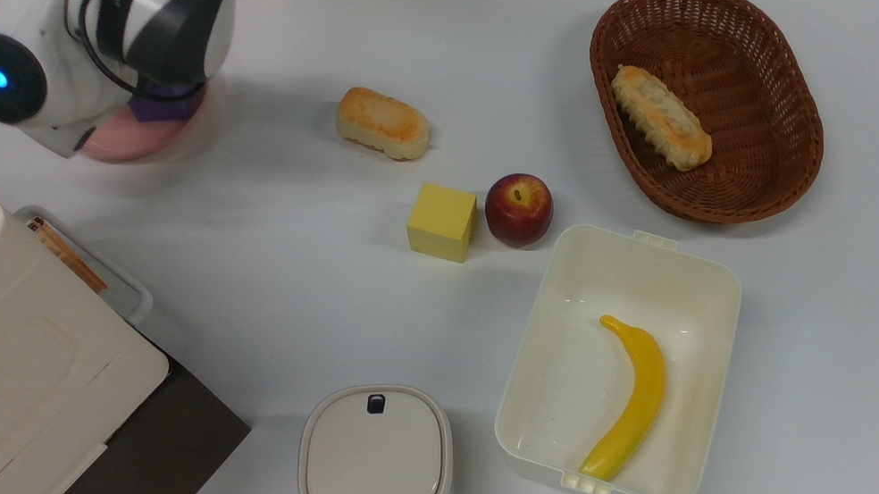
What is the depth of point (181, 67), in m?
0.661
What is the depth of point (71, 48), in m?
0.651
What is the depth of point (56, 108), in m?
0.637
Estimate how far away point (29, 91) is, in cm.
61.6
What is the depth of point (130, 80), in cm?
76.5
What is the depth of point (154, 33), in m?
0.641
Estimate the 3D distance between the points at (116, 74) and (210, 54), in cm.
12.7
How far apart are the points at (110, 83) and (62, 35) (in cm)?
8.6
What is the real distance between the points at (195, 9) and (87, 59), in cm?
11.2
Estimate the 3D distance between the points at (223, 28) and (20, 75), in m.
0.156
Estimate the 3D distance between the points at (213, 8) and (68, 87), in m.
0.131
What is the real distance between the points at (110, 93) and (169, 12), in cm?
13.9
